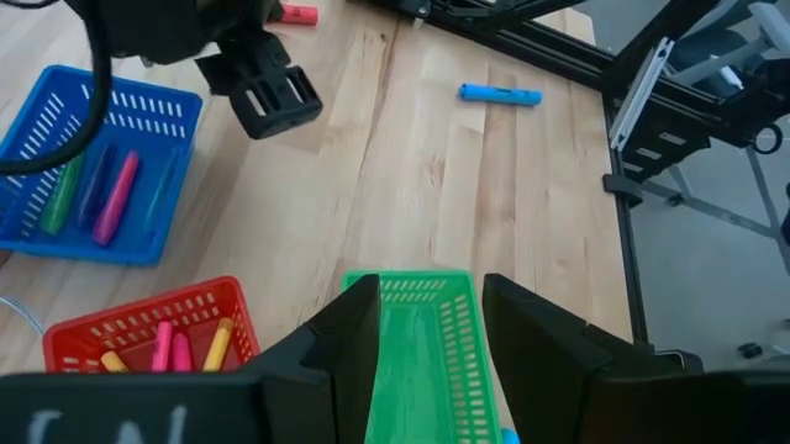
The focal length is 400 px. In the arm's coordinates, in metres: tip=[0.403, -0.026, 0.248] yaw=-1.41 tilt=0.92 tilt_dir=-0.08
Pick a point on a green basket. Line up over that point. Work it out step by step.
Green basket: at (435, 401)
Where the gripper would land: (318, 402)
Gap right in the picture ≈ 0.099 m
Gap up in the picture ≈ 0.003 m
Picture right, in the arm's axes = (cos(yaw), sin(yaw)) = (cos(-1.41), sin(-1.41)) = (0.160, -0.987)
Picture up, in the arm's axes = (-sin(yaw), cos(yaw)) = (0.987, 0.160)
Move = gap right × picture right + gap up × picture up = 0.099 × (0.160, -0.987) + 0.003 × (0.987, 0.160) = (0.019, -0.097) m
Target = tip + move = (0.403, -0.026) + (0.019, -0.097) = (0.422, -0.123) m
Distance to move = √(0.019² + (-0.097)²) = 0.099 m
Lined up before moving (within 0.02 m)? 0.099 ≥ 0.02, so no
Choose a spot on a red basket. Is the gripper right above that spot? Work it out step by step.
Red basket: at (119, 328)
Where the gripper would land: (318, 402)
Gap right in the picture ≈ -0.143 m
Gap up in the picture ≈ 0.037 m
Picture right, in the arm's axes = (cos(yaw), sin(yaw)) = (cos(-1.41), sin(-1.41)) = (0.160, -0.987)
Picture up, in the arm's axes = (-sin(yaw), cos(yaw)) = (0.987, 0.160)
Move = gap right × picture right + gap up × picture up = -0.143 × (0.160, -0.987) + 0.037 × (0.987, 0.160) = (0.014, 0.147) m
Target = tip + move = (0.403, -0.026) + (0.014, 0.147) = (0.417, 0.121) m
Distance to move = √(0.014² + 0.147²) = 0.148 m
Lined up (within 0.02 m)? 0.148 ≥ 0.02, so no
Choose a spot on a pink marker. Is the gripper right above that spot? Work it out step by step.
Pink marker: at (111, 215)
Where the gripper would land: (318, 402)
Gap right in the picture ≈ -0.182 m
Gap up in the picture ≈ 0.131 m
Picture right, in the arm's axes = (cos(yaw), sin(yaw)) = (cos(-1.41), sin(-1.41)) = (0.160, -0.987)
Picture up, in the arm's axes = (-sin(yaw), cos(yaw)) = (0.987, 0.160)
Move = gap right × picture right + gap up × picture up = -0.182 × (0.160, -0.987) + 0.131 × (0.987, 0.160) = (0.100, 0.201) m
Target = tip + move = (0.403, -0.026) + (0.100, 0.201) = (0.503, 0.175) m
Distance to move = √(0.100² + 0.201²) = 0.225 m
Lined up (within 0.02 m)? 0.225 ≥ 0.02, so no
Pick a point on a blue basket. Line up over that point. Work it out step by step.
Blue basket: at (154, 111)
Where the gripper would land: (318, 402)
Gap right in the picture ≈ -0.171 m
Gap up in the picture ≈ 0.222 m
Picture right, in the arm's axes = (cos(yaw), sin(yaw)) = (cos(-1.41), sin(-1.41)) = (0.160, -0.987)
Picture up, in the arm's axes = (-sin(yaw), cos(yaw)) = (0.987, 0.160)
Move = gap right × picture right + gap up × picture up = -0.171 × (0.160, -0.987) + 0.222 × (0.987, 0.160) = (0.192, 0.204) m
Target = tip + move = (0.403, -0.026) + (0.192, 0.204) = (0.595, 0.178) m
Distance to move = √(0.192² + 0.204²) = 0.280 m
Lined up before moving (within 0.02 m)? 0.280 ≥ 0.02, so no
